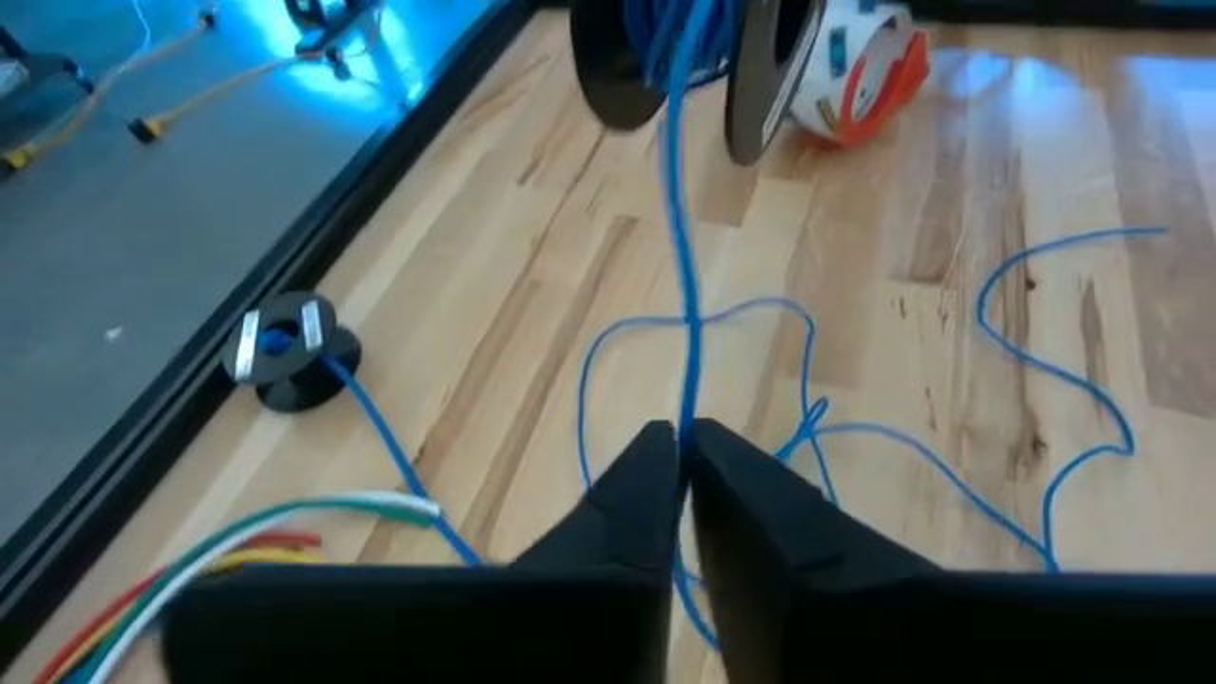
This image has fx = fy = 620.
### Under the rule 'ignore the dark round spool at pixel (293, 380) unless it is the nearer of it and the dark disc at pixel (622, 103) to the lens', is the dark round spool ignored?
yes

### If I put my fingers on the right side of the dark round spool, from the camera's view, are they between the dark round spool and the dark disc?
yes

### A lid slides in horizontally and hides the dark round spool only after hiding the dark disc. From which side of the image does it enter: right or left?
right

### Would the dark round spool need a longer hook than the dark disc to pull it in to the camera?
yes

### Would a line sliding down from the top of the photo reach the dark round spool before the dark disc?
no

